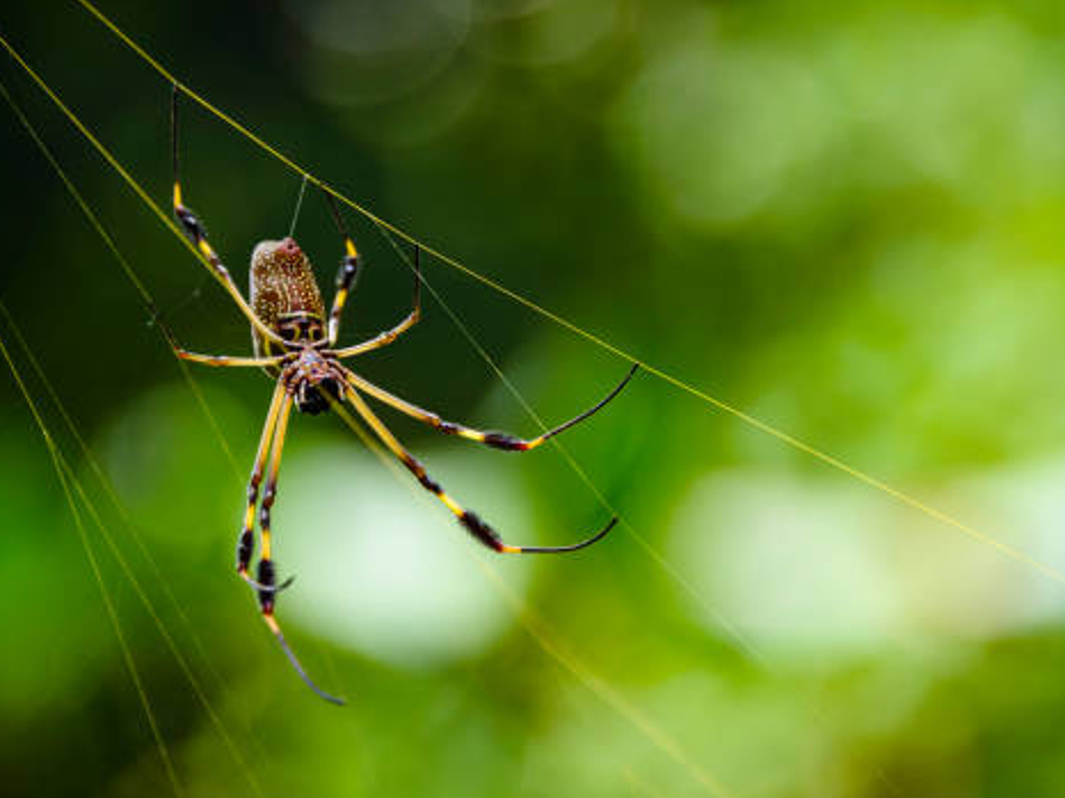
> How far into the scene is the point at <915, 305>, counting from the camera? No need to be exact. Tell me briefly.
Looks like 10 inches.
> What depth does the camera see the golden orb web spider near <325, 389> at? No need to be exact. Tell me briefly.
Close to 8 inches.
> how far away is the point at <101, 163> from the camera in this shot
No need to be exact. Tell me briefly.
About 11 inches from the camera.
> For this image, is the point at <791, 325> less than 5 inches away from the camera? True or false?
False
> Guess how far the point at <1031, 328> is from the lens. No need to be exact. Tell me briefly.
10 inches, roughly.
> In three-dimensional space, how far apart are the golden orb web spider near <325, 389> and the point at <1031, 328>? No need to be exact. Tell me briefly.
Somewhere around 6 inches.
